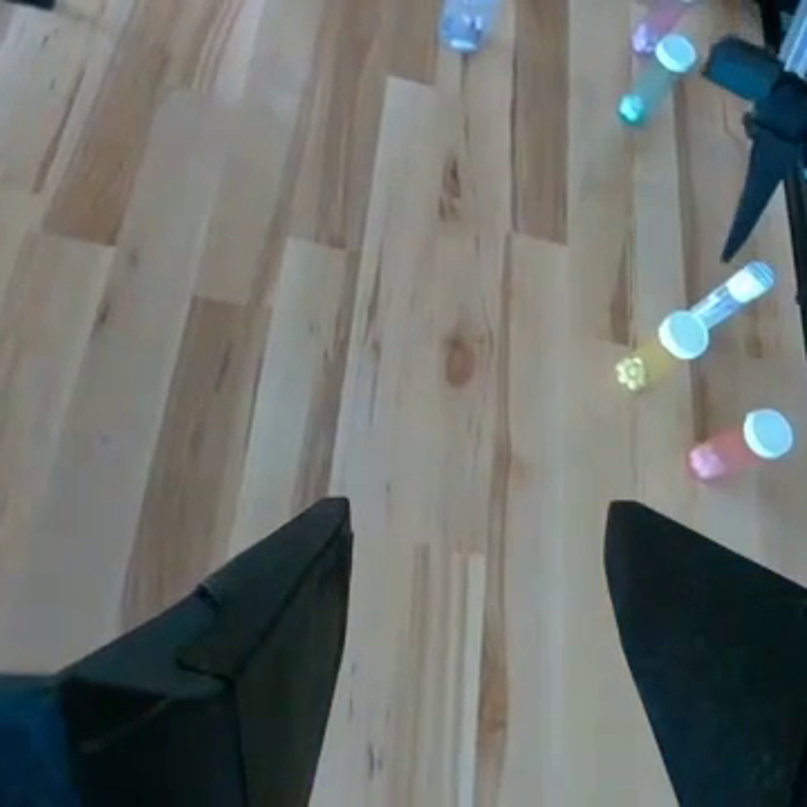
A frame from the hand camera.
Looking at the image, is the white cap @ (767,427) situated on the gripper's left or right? right
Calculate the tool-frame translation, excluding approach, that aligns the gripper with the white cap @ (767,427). right by 17.4 centimeters, down by 8.7 centimeters
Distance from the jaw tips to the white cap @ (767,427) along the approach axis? 27.1 centimeters
